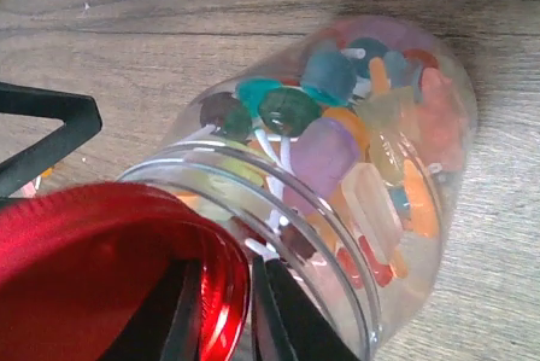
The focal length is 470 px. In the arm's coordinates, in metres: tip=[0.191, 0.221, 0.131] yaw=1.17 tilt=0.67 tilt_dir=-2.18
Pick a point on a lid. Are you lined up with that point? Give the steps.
Lid: pixel (80, 277)
Going straight down, the gripper lands at: (235, 279)
Gap right in the picture ≈ -0.019 m
Gap up in the picture ≈ 0.005 m
Picture right, in the arm's axes = (cos(yaw), sin(yaw)) = (cos(1.17), sin(1.17)) = (0.390, 0.921)
Picture up, in the arm's axes = (-sin(yaw), cos(yaw)) = (-0.921, 0.390)
Move = gap right × picture right + gap up × picture up = -0.019 × (0.390, 0.921) + 0.005 × (-0.921, 0.390) = (-0.012, -0.016) m
New position = tip + move = (0.191, 0.221) + (-0.012, -0.016) = (0.179, 0.205) m
Length of the move = √((-0.012)² + (-0.016)²) = 0.02000 m
Lined up (within 0.02 m)? 0.02000 ≥ 0.02, so no
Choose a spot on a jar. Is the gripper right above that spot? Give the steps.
Jar: pixel (326, 153)
Going straight down, the gripper lands at: (235, 279)
Gap right in the picture ≈ 0.002 m
Gap up in the picture ≈ 0.017 m
Picture right, in the arm's axes = (cos(yaw), sin(yaw)) = (cos(1.17), sin(1.17)) = (0.390, 0.921)
Picture up, in the arm's axes = (-sin(yaw), cos(yaw)) = (-0.921, 0.390)
Move = gap right × picture right + gap up × picture up = 0.002 × (0.390, 0.921) + 0.017 × (-0.921, 0.390) = (-0.015, 0.008) m
New position = tip + move = (0.191, 0.221) + (-0.015, 0.008) = (0.176, 0.229) m
Length of the move = √((-0.015)² + 0.008²) = 0.017 m
Lined up (within 0.02 m)? 0.017 < 0.02, so yes
